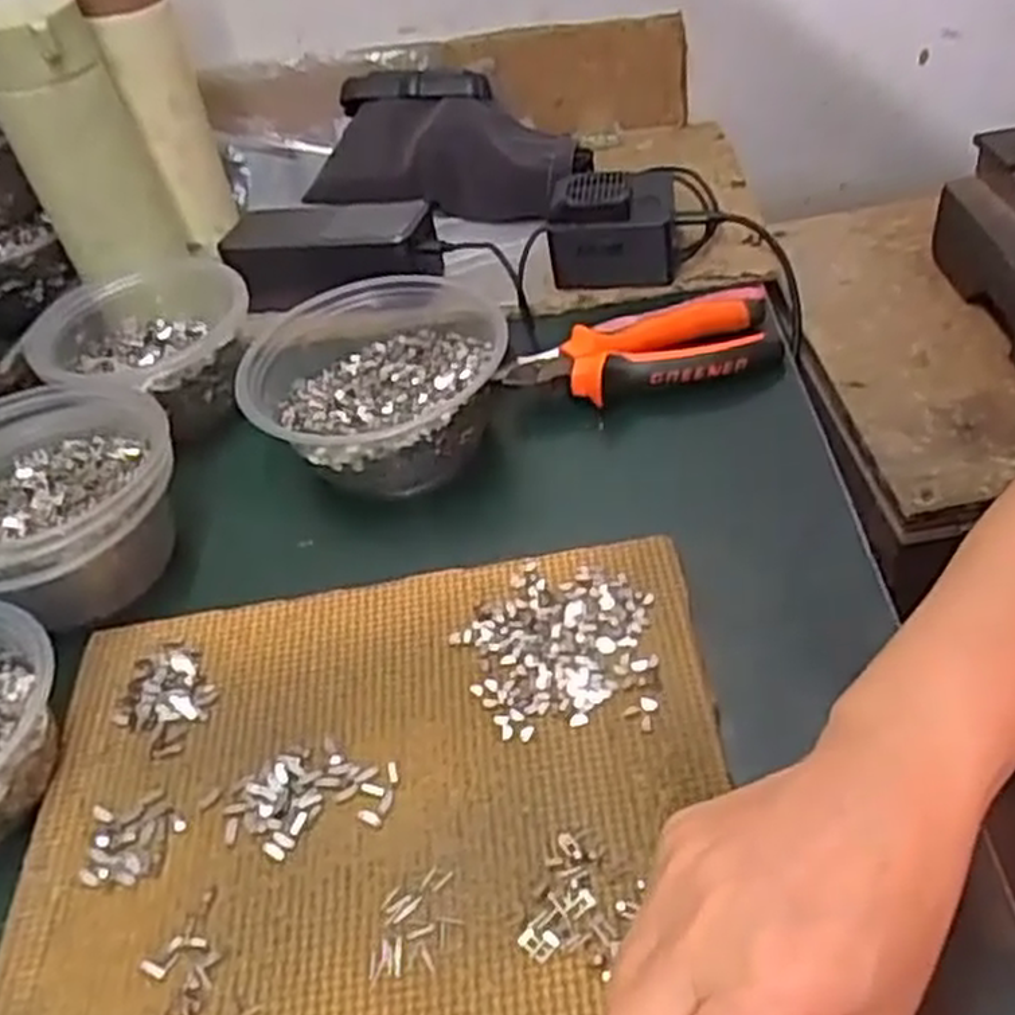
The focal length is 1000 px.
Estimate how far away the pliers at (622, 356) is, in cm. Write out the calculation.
Edge pixels: (500, 384), (773, 322)
Actual size across the view ≈ 16.1 cm
Size in pixels = sqrt((773 - 500)^2 + (384 - 322)^2) = 280 px
Distance = focal length * actual size / size in pixels = 1000 * 16.1 / 280 = 57.5 cm
